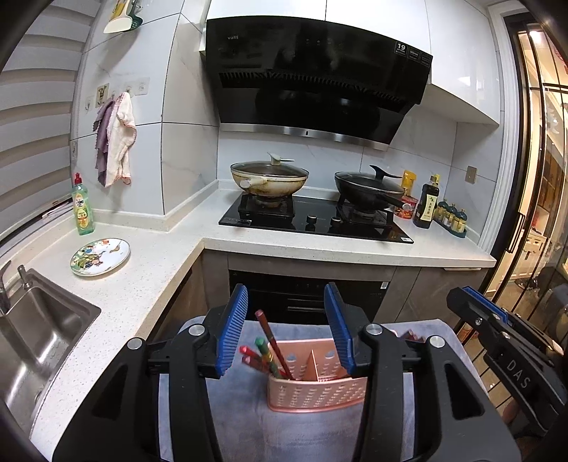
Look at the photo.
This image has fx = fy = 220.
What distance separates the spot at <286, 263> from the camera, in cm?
70.0 centimeters
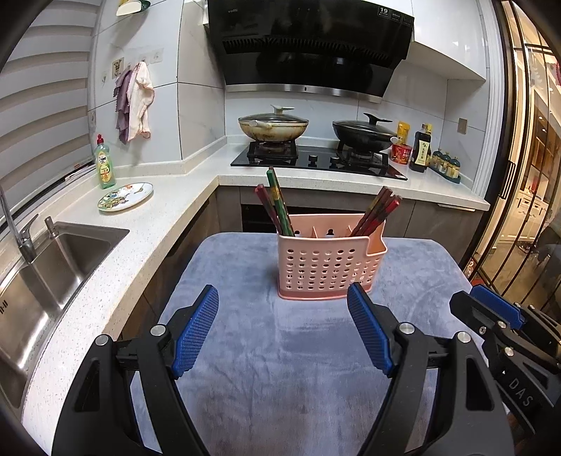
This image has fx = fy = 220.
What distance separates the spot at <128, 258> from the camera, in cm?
34.5 centimeters
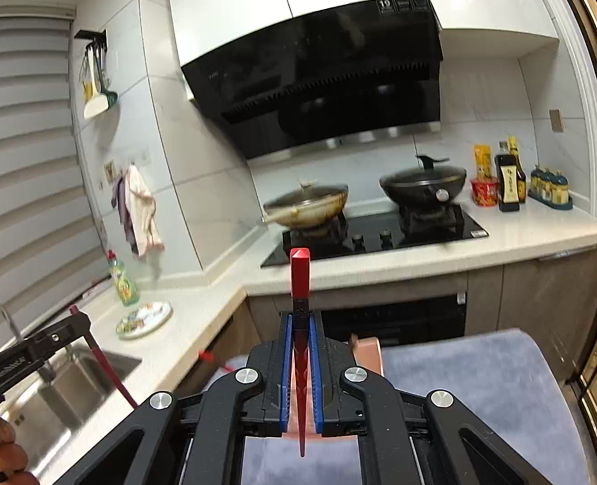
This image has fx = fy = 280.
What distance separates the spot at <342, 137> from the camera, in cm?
111.5 centimeters
